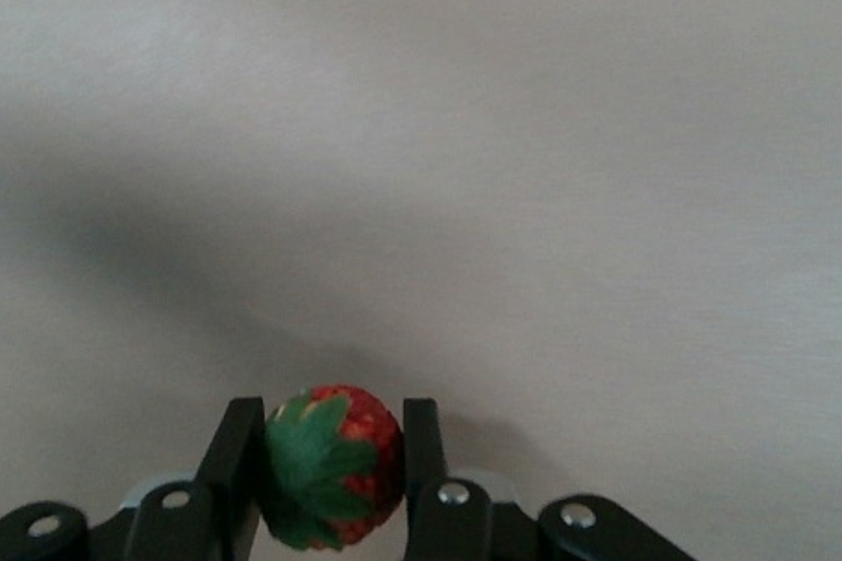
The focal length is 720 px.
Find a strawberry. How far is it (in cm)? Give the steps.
Location: (332, 487)
Endpoints: (332, 386), (332, 547)
Apparent size = 547 − 386 = 161 px
Physical size ≈ 3.0 cm
Distance from the camera = focal length × physical size ÷ apparent size = 720 × 3.0 ÷ 161 = 13.4 cm
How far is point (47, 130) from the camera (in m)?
0.236
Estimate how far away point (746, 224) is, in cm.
18.3
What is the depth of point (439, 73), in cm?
20.9
